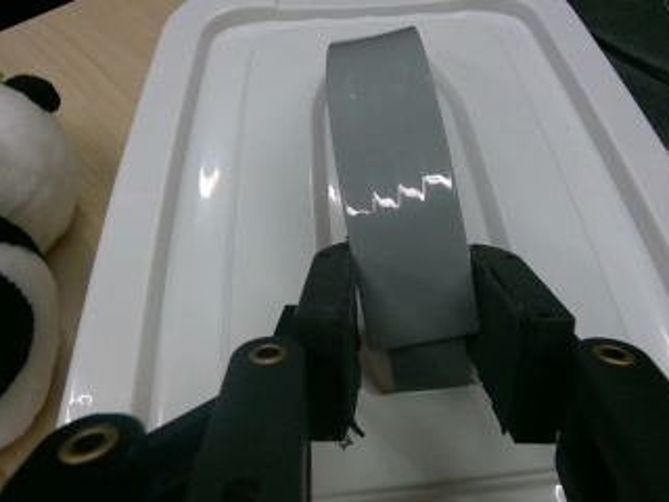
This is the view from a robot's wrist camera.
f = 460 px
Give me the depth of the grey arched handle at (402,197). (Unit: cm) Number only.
9.9
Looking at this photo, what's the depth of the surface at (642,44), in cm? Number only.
138.8
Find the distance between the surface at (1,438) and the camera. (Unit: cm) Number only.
20.3
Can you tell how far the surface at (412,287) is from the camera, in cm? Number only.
9.5
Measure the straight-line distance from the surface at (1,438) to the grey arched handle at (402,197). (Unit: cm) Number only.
20.7
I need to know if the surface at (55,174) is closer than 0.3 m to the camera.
yes
